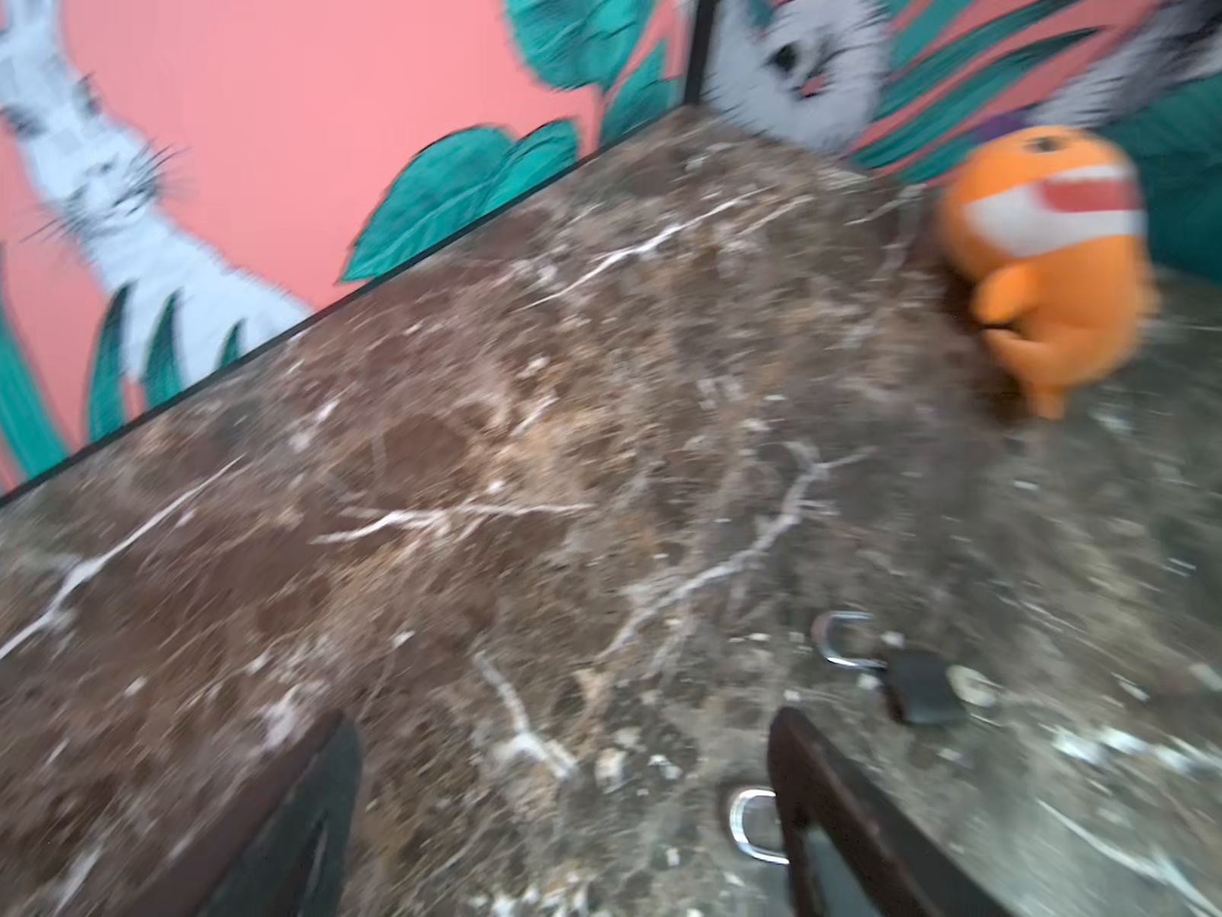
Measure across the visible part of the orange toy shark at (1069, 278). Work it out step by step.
True span ≈ 18.6 cm
Edges: (1007, 135), (1110, 371)
Span in the image = √((1110 - 1007)² + (371 - 135)²) = 257 px
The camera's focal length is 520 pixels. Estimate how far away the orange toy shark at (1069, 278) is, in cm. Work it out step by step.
Distance from the camera = focal length · true span / span in the image = 520 · 18.6 / 257 = 37.6 cm
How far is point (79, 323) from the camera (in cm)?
34.8
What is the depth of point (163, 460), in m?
0.351
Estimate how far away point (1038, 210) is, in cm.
37.5
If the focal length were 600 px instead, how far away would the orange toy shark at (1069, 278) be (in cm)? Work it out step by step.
Distance from the camera = focal length · true span / span in the image = 600 · 18.6 / 257 = 43.4 cm
